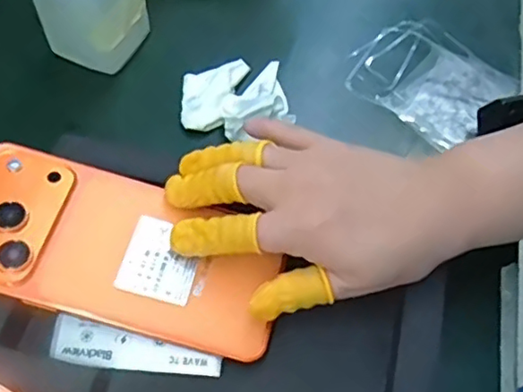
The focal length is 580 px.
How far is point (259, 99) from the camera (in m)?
0.36
